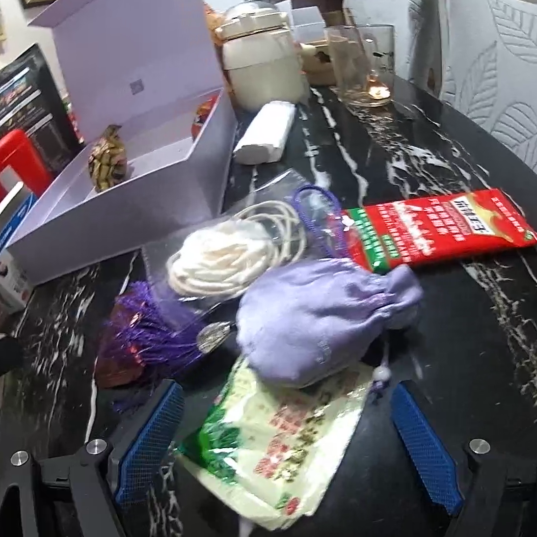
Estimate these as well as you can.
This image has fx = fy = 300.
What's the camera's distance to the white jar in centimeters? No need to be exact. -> 28 centimeters.
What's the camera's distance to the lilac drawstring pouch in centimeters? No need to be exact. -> 11 centimeters.
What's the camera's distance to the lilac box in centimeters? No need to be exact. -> 26 centimeters.
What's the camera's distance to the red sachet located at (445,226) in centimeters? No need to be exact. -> 16 centimeters.
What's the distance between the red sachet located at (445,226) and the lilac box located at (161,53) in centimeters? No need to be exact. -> 38 centimeters.
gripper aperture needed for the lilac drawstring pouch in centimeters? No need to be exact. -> 5 centimeters.
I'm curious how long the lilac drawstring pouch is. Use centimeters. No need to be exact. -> 7 centimeters.
